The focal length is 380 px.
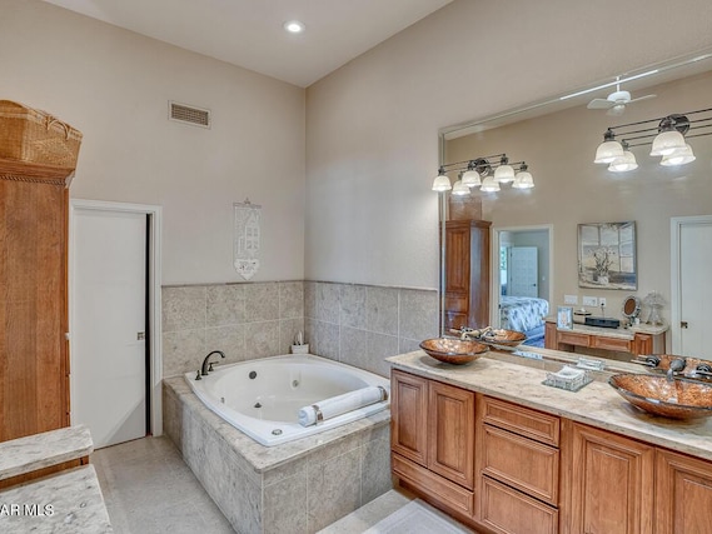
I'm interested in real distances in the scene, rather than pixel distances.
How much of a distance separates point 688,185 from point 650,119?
41 cm

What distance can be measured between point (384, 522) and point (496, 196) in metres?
2.23

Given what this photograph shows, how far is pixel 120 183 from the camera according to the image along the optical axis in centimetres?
332

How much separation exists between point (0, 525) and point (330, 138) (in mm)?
3819

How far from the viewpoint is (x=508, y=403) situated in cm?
192

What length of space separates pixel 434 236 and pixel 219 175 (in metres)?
2.28

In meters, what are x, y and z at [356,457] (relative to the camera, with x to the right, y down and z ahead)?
(0.00, 1.21, 2.42)

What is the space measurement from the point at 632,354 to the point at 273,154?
12.2 feet

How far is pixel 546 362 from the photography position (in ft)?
7.65

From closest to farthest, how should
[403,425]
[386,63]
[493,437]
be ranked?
[493,437] → [403,425] → [386,63]

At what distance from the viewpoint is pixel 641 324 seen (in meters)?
2.03

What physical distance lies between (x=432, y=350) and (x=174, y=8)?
10.7 ft

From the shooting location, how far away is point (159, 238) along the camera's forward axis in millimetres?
3513

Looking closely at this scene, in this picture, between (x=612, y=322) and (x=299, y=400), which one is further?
(x=299, y=400)

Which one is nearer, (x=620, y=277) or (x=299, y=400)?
(x=620, y=277)

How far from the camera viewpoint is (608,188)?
2140 mm

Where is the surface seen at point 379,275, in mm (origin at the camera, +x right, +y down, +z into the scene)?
(222, 82, 3535)

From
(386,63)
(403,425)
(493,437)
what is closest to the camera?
(493,437)

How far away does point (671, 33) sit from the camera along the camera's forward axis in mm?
1918

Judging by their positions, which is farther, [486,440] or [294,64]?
[294,64]

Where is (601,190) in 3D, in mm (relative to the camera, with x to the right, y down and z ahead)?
(1419, -441, 2170)

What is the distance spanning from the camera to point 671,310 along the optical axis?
6.33 ft

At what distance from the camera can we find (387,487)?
260 centimetres
